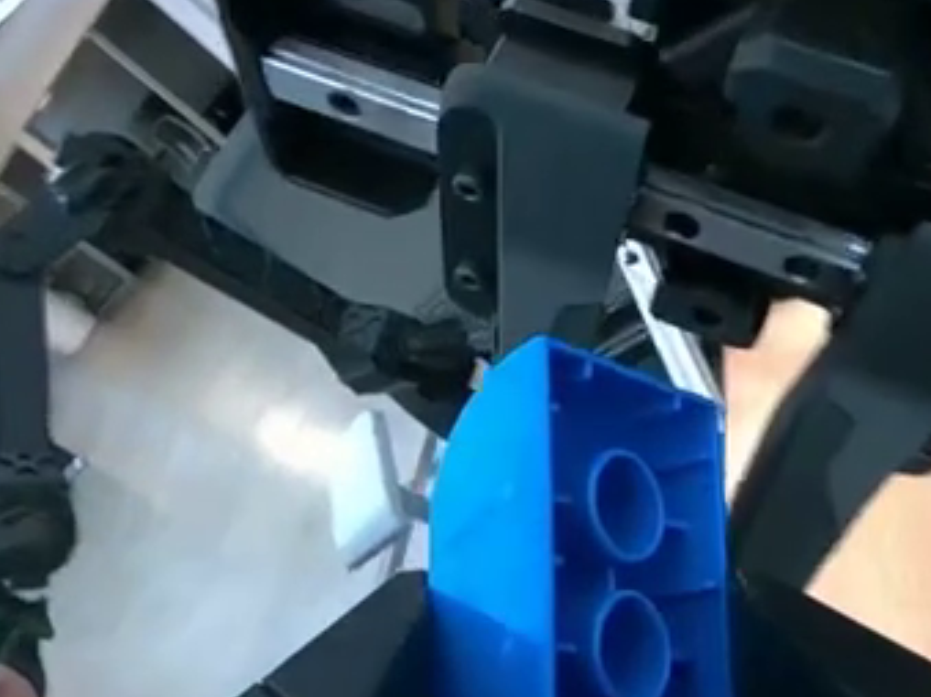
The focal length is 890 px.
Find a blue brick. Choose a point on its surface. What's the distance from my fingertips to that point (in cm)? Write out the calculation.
Where the fingertips would meet: pixel (575, 603), depth ≈ 10.9 cm
Blue brick: pixel (578, 506), depth ≈ 9.8 cm
Ahead = object depth - fingertip depth = 9.8 - 10.9 = -1.1 cm
Right of the fingertips ≈ -0.1 cm
Down from the fingertips ≈ -1.3 cm
Total distance = sqrt(ahead^2 + right^2 + down^2) = sqrt((-1.1)^2 + (-0.1)^2 + (-1.3)^2) = 1.7 cm
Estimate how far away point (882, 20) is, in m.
0.109
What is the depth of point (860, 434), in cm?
12.3
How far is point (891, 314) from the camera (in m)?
0.115
